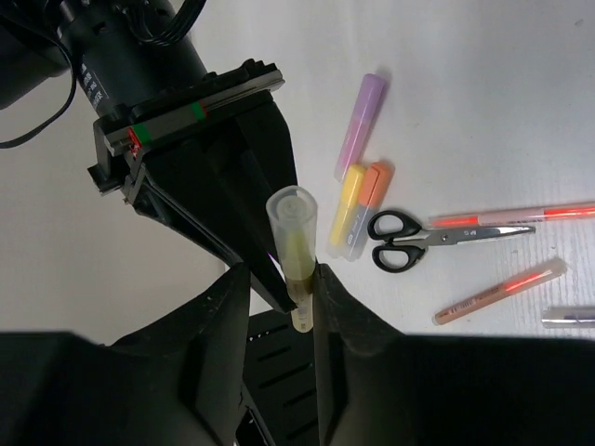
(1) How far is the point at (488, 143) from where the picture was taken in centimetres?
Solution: 28.6
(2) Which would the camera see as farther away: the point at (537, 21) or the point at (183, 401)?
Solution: point at (537, 21)
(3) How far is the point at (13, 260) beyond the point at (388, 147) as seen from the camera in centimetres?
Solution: 17.0
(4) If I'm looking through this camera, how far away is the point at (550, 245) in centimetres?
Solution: 26.1
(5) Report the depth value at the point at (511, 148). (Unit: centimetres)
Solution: 27.3
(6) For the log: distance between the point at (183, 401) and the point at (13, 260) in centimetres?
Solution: 62.2
